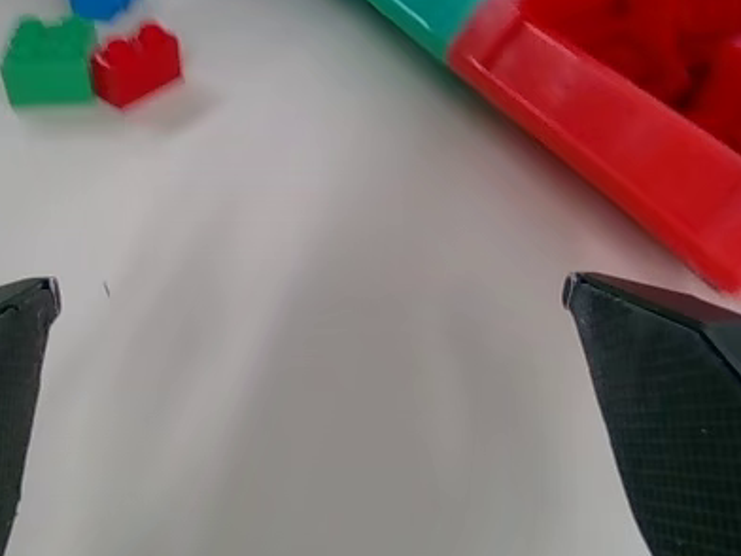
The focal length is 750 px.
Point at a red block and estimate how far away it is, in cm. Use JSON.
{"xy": [137, 65], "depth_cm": 27.4}
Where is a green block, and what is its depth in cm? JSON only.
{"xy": [46, 65], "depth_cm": 26.9}
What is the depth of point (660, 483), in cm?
8.0
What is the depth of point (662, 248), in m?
0.220
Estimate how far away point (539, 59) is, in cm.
23.1
